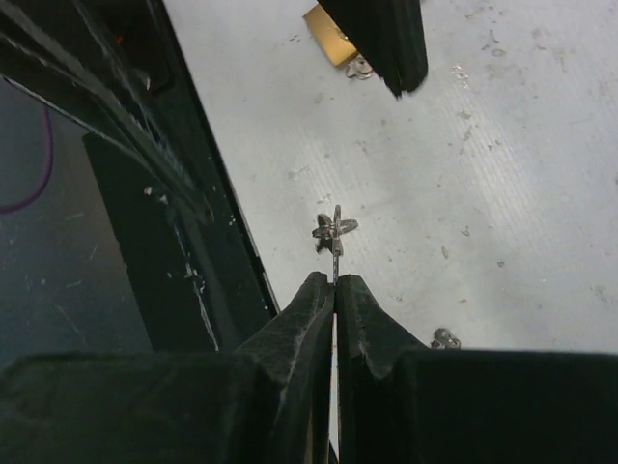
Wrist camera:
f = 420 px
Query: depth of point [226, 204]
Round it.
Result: 41 centimeters
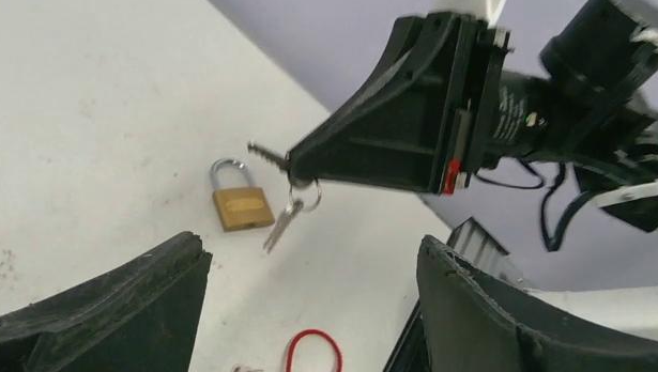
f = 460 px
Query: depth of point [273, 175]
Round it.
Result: 63 centimeters
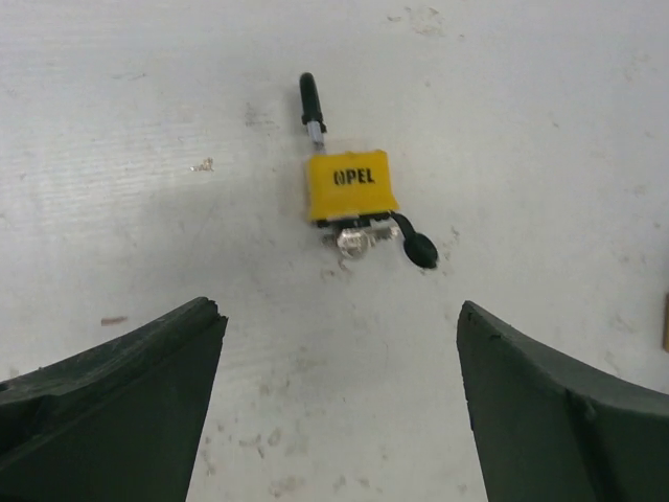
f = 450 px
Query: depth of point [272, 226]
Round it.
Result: 26 centimeters
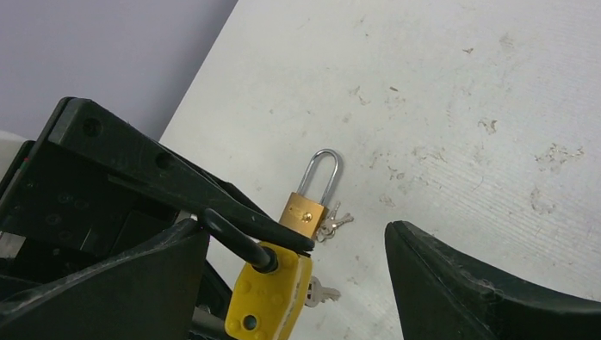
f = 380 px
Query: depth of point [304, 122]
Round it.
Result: 53 centimeters
